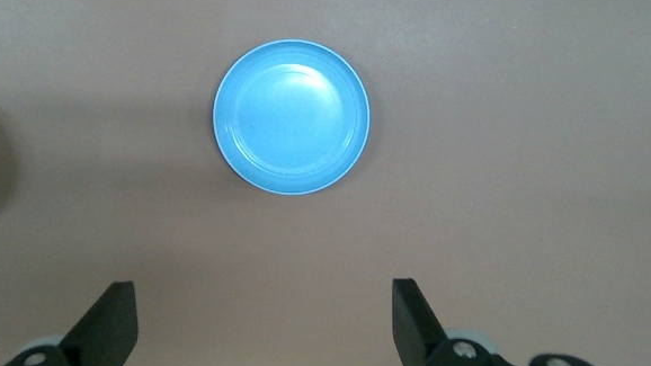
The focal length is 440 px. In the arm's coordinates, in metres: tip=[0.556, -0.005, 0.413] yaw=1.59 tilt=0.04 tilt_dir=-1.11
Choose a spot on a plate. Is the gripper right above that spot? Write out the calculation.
Plate: at (292, 110)
Where the gripper would land: (293, 132)
Offset right in the picture ≈ -0.001 m
Offset up in the picture ≈ 0.029 m
Picture right, in the arm's axes = (cos(yaw), sin(yaw)) = (cos(1.59), sin(1.59)) = (-0.019, 1.000)
Picture up, in the arm's axes = (-sin(yaw), cos(yaw)) = (-1.000, -0.019)
Move = offset right * picture right + offset up * picture up = -0.001 * (-0.019, 1.000) + 0.029 * (-1.000, -0.019) = (-0.029, -0.002) m
Target = tip + move = (0.556, -0.005) + (-0.029, -0.002) = (0.527, -0.007) m
Length of the move = sqrt((-0.029)^2 + (-0.002)^2) = 0.029 m
Lined up (within 0.02 m)? 0.029 >= 0.02, so no
